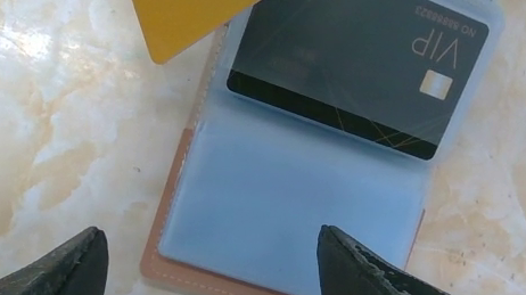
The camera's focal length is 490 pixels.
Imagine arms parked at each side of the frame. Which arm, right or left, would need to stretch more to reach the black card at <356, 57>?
Left.
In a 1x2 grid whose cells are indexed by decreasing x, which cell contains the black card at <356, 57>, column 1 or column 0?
Column 0.
